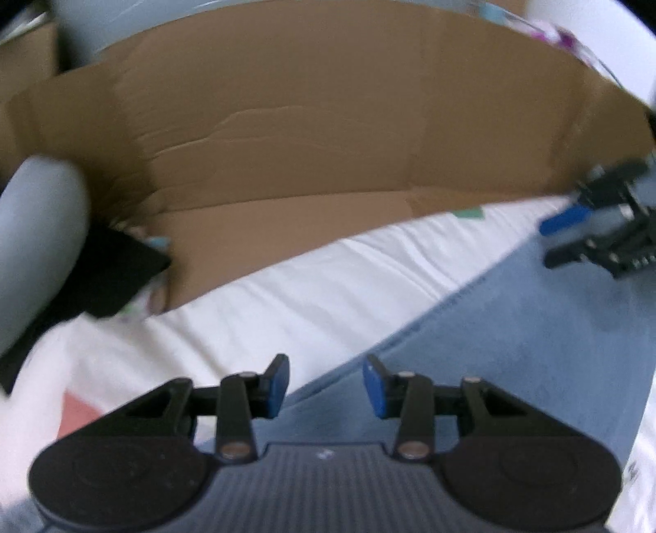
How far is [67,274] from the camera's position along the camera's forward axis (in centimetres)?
17.4

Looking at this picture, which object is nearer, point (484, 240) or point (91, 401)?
point (91, 401)

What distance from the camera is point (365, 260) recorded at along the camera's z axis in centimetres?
23.1

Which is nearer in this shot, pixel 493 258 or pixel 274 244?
pixel 493 258

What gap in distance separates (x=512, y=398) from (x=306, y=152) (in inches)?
11.13

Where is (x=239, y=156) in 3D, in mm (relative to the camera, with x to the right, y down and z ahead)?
(-88, -124, 285)

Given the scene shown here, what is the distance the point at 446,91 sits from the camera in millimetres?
235

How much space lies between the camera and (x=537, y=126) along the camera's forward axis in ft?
0.828

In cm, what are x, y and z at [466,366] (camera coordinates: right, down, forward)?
(9.3, 5.9, 17.6)

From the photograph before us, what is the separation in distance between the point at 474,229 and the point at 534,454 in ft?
0.782

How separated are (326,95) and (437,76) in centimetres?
10.9

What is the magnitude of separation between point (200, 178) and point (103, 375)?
0.755ft

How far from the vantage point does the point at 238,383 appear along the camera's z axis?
89 millimetres

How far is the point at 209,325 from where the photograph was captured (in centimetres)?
19.9

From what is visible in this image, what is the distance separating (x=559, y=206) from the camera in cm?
27.0

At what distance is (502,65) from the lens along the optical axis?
20.2 centimetres

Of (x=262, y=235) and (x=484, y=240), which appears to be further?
(x=262, y=235)

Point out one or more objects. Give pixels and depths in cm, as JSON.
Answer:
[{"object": "dark cloth", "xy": [110, 279], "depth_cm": 21.4}, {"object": "white sheet", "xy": [286, 295], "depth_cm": 21.4}, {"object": "cardboard wall", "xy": [328, 122], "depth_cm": 26.5}]
